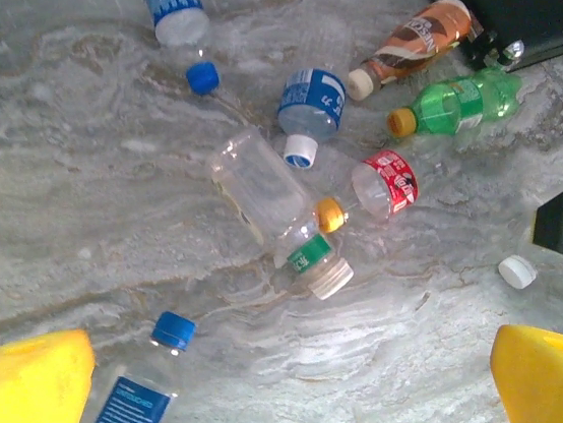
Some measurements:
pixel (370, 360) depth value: 376 mm
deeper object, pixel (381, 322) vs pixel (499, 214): Pixel (499, 214)
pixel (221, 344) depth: 356 mm
